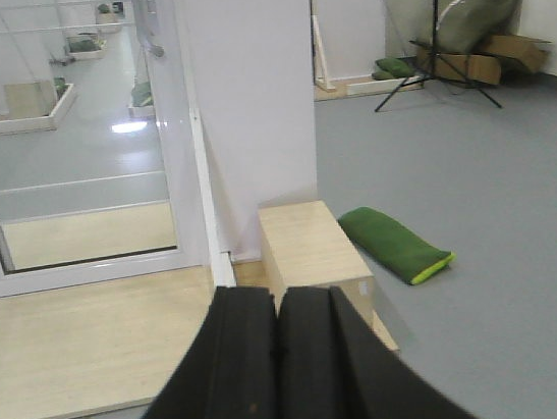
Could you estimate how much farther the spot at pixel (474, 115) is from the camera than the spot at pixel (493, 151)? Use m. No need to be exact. 0.6 m
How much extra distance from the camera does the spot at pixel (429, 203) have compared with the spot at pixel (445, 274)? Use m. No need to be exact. 0.5 m
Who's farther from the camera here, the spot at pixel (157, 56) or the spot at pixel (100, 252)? The spot at pixel (100, 252)
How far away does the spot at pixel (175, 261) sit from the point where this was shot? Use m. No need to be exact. 1.8 m
